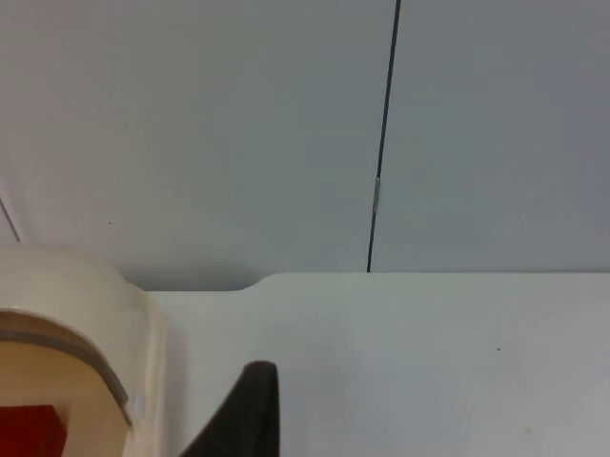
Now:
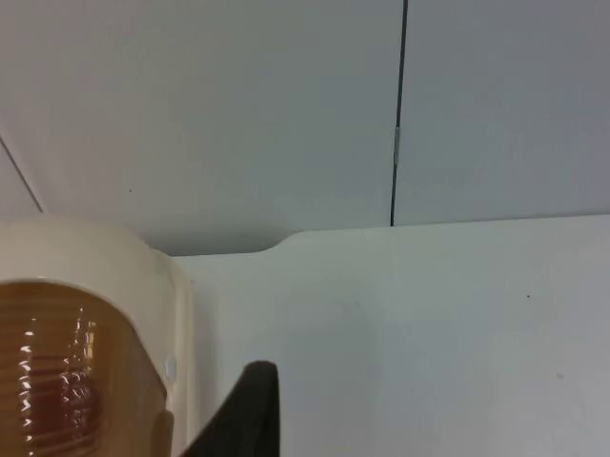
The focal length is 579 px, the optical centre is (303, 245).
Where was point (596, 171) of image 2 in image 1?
[568, 229]
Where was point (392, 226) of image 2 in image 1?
[368, 271]
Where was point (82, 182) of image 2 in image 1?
[62, 213]
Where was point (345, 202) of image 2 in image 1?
[324, 246]
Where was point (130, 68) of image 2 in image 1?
[119, 105]
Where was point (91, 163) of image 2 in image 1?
[74, 195]
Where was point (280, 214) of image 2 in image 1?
[259, 255]
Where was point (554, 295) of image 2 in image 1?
[525, 348]
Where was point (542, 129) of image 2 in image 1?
[517, 185]
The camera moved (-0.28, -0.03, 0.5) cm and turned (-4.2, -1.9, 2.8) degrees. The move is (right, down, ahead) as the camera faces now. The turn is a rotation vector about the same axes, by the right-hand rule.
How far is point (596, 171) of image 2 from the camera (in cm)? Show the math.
Same point in image 1: (568, 229)
Lens distortion: small
Corrected for the turn = (568, 229) rotated by (4.2, 1.9, -2.8) degrees = (591, 172)
Shift in x = 591 - 596 = -5 px, too small to triangulate
Depth by eye ~ 62.5 cm
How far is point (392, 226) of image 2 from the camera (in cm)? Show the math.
Same point in image 1: (368, 271)
Lens distortion: small
Corrected for the turn = (368, 271) rotated by (4.2, 1.9, -2.8) degrees = (388, 225)
Shift in x = 388 - 392 = -4 px, too small to triangulate
Depth by eye ~ 68.6 cm
